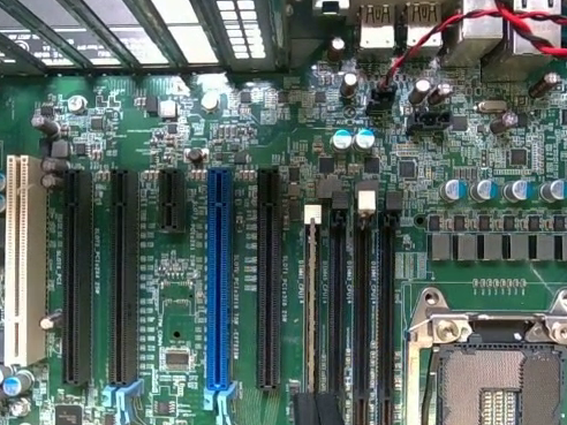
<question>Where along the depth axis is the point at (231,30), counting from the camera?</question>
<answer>I'd estimate 160 millimeters.</answer>
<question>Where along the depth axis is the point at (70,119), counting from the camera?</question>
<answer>I'd estimate 199 millimeters.</answer>
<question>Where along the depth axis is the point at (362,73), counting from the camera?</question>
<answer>I'd estimate 194 millimeters.</answer>
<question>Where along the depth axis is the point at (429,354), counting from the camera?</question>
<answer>I'd estimate 185 millimeters.</answer>
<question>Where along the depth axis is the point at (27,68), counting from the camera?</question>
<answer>I'd estimate 194 millimeters.</answer>
